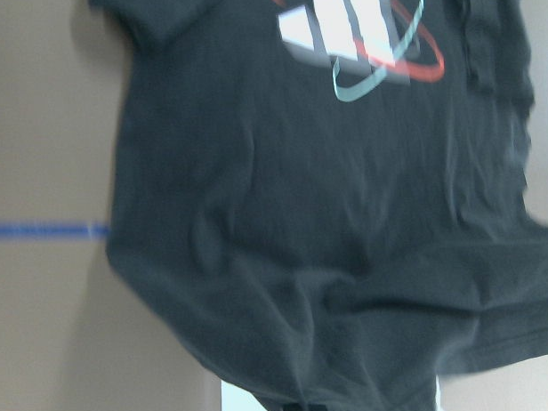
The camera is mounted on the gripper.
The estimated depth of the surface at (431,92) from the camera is 47.0 cm.
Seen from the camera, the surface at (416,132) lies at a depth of 45.6 cm.
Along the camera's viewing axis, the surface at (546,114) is 57.5 cm out.
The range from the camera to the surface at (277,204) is 35.6 cm.
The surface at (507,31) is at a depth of 52.1 cm.
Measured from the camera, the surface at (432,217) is 44.8 cm away.
